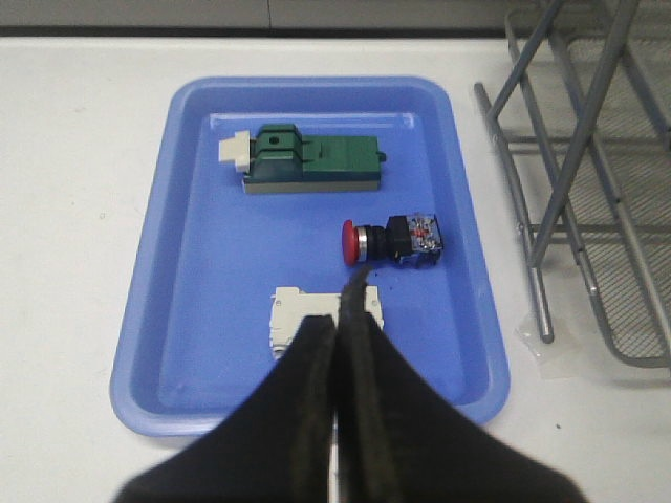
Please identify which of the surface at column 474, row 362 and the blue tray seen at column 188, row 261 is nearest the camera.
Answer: the surface at column 474, row 362
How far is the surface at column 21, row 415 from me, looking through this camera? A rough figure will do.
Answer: ~14 inches
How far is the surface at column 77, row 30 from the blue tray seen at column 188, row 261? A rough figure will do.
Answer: ~13 inches
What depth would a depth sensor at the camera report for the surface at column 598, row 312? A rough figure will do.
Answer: ~13 inches
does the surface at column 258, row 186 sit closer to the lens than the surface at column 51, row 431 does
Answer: nope
